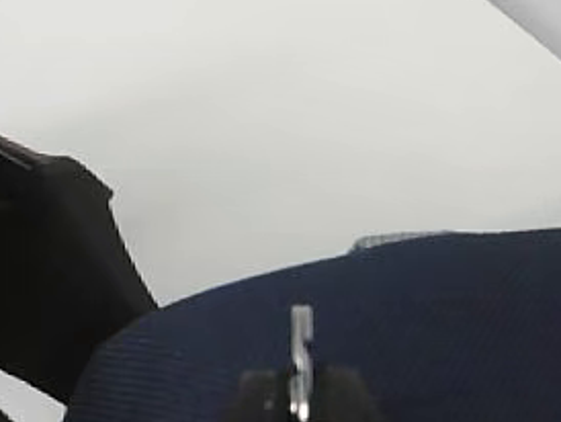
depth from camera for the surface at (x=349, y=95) 59.4 centimetres
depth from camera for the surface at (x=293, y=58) 62.3 centimetres
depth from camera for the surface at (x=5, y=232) 25.6 centimetres
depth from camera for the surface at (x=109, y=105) 60.7 centimetres
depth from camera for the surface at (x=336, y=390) 10.8 centimetres
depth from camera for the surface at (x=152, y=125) 59.0 centimetres
